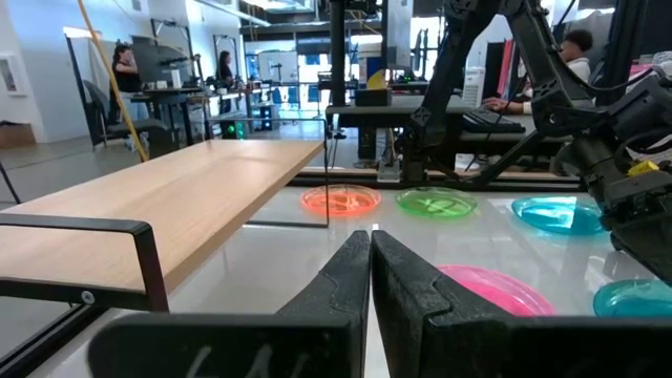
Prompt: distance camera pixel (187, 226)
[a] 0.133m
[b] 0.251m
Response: b

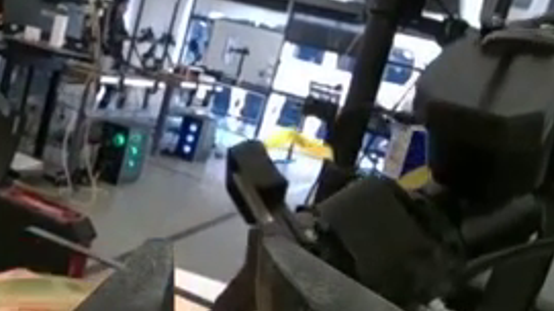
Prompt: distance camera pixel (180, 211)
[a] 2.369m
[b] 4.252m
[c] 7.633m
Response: b

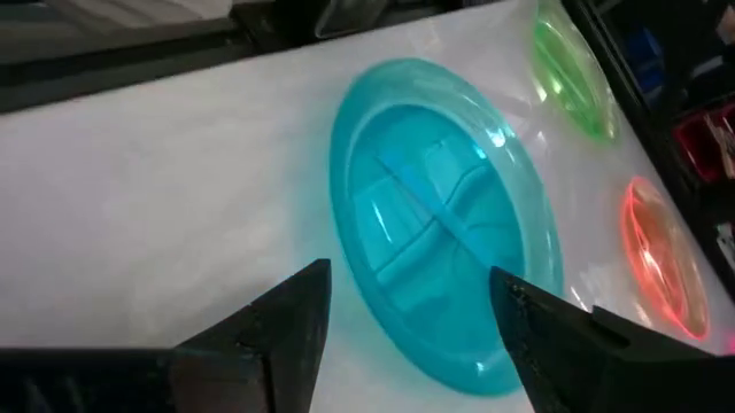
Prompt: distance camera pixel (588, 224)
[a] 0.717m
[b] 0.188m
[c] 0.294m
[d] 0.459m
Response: c

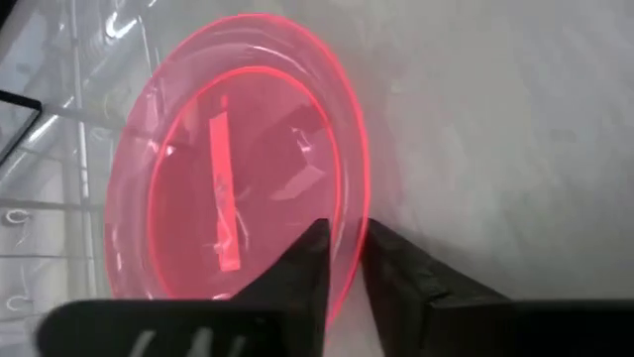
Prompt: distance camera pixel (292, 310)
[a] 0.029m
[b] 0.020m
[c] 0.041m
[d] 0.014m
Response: c

